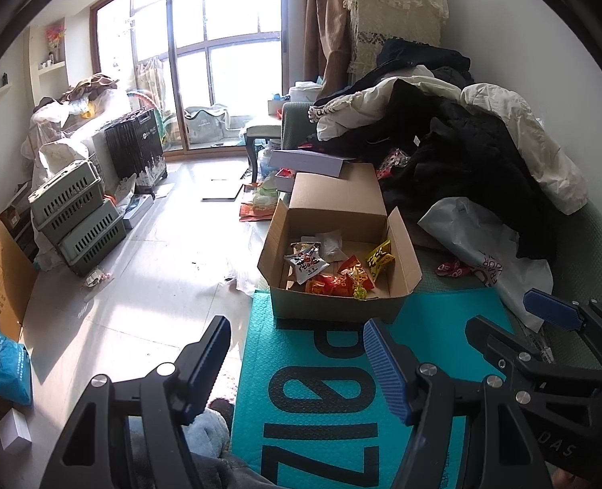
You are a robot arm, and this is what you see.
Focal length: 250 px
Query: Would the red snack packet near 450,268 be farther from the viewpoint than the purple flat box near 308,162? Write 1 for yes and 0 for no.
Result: 0
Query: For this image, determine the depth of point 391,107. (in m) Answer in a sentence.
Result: In camera coordinates, point 391,107 has a depth of 0.602 m.
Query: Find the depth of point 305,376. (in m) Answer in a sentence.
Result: Point 305,376 lies at roughly 0.356 m from the camera.
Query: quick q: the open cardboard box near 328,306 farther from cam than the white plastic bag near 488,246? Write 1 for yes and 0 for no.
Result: 0
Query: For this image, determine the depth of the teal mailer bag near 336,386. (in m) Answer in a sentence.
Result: The camera is separated from the teal mailer bag near 336,386 by 0.341 m.
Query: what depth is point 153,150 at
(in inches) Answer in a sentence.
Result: Along the camera's viewing axis, point 153,150 is 60.7 in out.
